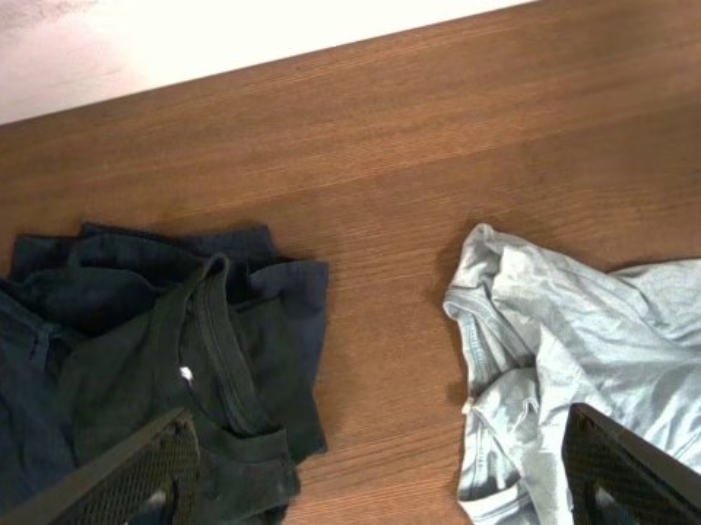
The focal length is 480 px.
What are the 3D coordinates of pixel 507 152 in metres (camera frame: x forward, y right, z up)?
(0.447, 0.152, 0.106)

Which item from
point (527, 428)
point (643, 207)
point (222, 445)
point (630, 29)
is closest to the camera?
point (222, 445)

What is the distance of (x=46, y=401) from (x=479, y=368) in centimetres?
35.9

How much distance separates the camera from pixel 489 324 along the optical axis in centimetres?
40.9

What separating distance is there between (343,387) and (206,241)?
18.9 centimetres

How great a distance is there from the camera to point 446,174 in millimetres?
451

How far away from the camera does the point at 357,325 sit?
1.428ft

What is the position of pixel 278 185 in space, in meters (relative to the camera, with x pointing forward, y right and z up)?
(0.472, -0.070, 0.075)

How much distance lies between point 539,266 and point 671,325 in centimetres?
13.1

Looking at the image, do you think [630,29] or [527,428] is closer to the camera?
[527,428]

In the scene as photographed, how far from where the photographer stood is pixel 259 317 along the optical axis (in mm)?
389

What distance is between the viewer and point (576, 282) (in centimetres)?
40.4

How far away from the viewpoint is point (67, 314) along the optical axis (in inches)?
16.23

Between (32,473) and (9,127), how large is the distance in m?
0.354

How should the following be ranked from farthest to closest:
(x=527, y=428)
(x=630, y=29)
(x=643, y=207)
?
(x=630, y=29), (x=643, y=207), (x=527, y=428)

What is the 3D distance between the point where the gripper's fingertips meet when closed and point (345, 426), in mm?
343

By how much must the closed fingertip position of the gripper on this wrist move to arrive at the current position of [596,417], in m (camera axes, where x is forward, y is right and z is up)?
(-0.014, 0.038, 0.006)

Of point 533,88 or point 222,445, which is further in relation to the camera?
point 533,88

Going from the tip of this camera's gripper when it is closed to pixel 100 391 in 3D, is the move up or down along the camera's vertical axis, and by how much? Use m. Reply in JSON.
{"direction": "down", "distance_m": 0.062}

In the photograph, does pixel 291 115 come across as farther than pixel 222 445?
Yes

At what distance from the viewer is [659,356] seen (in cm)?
39.2

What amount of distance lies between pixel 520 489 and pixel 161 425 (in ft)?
1.258

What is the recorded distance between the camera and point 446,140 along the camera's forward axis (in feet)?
1.501

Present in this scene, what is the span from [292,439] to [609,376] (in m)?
0.272

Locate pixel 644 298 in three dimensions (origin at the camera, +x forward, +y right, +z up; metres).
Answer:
(0.403, 0.263, -0.032)

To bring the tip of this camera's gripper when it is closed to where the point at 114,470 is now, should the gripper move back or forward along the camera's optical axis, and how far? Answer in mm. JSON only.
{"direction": "back", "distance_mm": 25}

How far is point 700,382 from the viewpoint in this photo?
1.252 feet
